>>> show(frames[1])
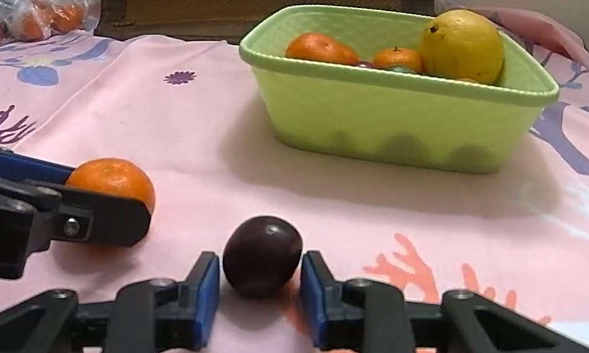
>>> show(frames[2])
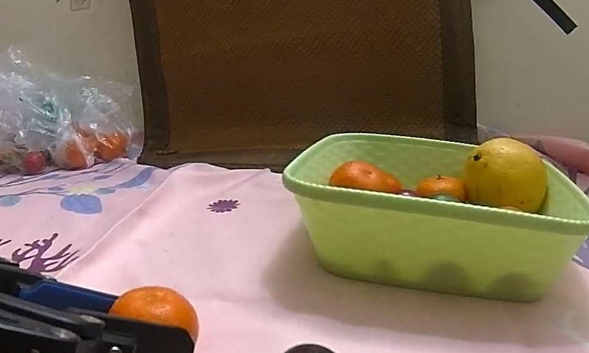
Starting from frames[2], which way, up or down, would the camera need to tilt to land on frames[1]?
down
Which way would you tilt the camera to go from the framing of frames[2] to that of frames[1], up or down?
down
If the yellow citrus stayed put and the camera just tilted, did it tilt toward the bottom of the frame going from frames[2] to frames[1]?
yes
